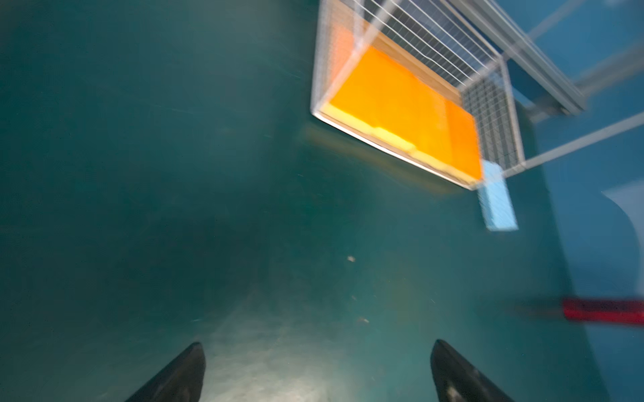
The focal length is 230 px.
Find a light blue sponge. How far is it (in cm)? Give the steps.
Position in the image: (495, 200)
Edge pixels: (484, 161), (503, 230)
Size in the image = √((503 − 484)² + (230 − 161)²) = 72 px
True size ≈ 11.5 cm
Depth = focal length × true size ÷ size in the image = 230 × 11.5 ÷ 72 = 36.7 cm
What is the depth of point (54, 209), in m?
0.146
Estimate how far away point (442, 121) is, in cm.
31.4
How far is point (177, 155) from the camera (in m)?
0.185
